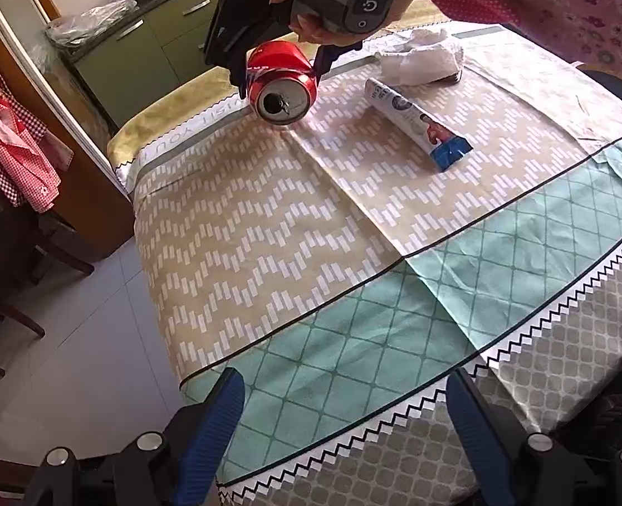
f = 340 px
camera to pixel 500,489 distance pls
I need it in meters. 0.058
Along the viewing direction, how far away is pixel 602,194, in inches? 8.7
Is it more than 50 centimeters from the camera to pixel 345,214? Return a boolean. false
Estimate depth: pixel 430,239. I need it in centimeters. 24.1
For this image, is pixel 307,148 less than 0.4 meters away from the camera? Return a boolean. true
